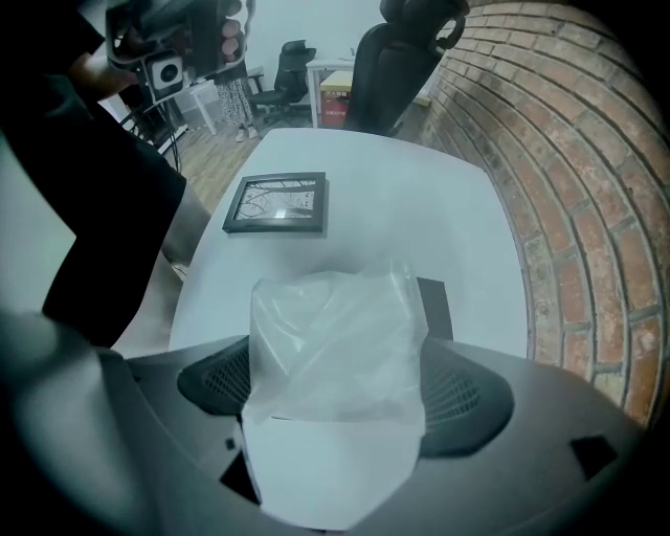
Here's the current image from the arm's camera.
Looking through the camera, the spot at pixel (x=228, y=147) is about 62in away.
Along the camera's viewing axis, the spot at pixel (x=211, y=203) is 48in out.
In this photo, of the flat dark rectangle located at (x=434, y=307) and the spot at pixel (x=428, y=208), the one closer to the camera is the flat dark rectangle located at (x=434, y=307).
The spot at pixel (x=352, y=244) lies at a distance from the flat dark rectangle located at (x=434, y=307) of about 6in.
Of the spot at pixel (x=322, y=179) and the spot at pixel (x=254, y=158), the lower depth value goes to the spot at pixel (x=322, y=179).
